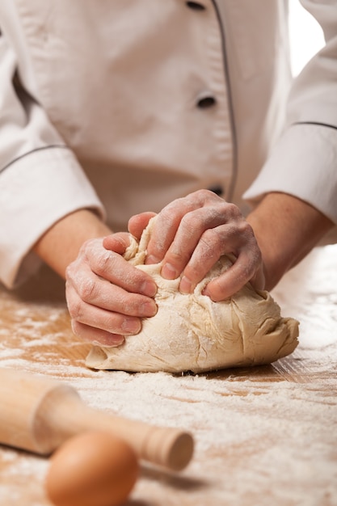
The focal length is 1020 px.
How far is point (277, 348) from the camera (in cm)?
86.4
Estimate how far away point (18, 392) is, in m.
0.66
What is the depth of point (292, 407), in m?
0.76
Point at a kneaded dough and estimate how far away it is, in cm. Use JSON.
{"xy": [199, 328], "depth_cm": 83.9}
